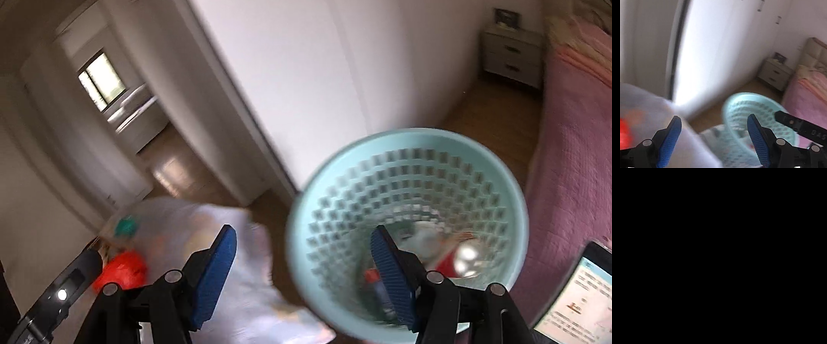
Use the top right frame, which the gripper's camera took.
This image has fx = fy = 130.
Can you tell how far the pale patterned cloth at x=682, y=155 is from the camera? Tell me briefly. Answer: It's roughly 0.18 meters from the lens.
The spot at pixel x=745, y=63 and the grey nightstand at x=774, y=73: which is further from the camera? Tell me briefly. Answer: Looks like the grey nightstand at x=774, y=73.
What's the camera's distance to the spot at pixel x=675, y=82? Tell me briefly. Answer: Roughly 0.61 meters from the viewpoint.
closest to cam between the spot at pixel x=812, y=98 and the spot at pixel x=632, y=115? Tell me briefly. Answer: The spot at pixel x=632, y=115 is closer.
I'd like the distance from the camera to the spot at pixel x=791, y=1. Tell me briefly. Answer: Looks like 1.56 meters.
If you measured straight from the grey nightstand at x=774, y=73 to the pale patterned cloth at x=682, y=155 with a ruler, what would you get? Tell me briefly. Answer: Roughly 1.97 meters.
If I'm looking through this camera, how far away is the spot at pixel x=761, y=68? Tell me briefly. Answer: Roughly 2.19 meters.
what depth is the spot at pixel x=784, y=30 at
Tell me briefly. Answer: The camera is 1.84 meters from the spot at pixel x=784, y=30.
